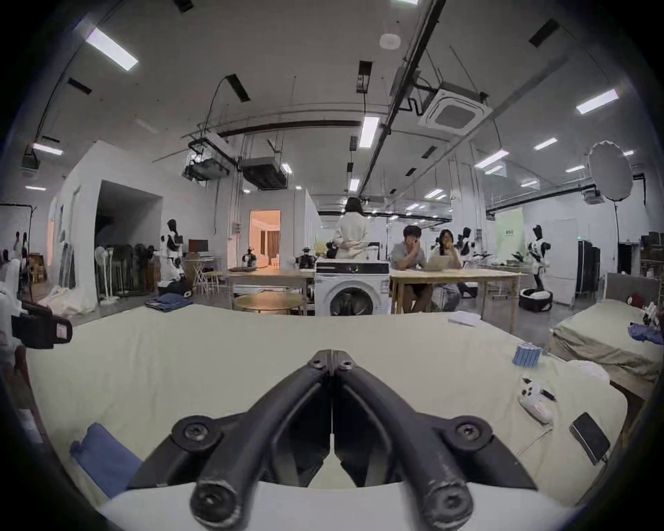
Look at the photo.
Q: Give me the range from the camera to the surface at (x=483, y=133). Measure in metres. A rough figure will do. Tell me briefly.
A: Around 4.2 m.
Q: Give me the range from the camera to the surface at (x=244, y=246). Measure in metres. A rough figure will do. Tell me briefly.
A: Around 6.4 m.
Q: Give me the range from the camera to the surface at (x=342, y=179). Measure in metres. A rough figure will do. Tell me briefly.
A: Around 8.8 m.
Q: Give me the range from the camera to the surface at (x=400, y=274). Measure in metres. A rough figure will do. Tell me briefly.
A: Around 1.6 m.
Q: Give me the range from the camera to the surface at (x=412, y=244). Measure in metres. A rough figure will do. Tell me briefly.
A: Around 2.2 m.
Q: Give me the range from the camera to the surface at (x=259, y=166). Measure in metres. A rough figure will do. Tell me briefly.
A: Around 4.8 m.
